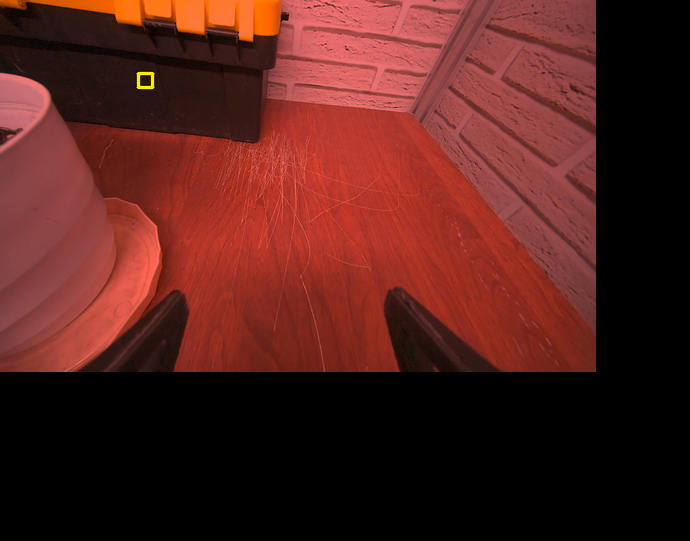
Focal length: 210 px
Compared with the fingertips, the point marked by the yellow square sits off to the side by 18 centimetres left.
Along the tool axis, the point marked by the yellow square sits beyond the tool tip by 22 centimetres.
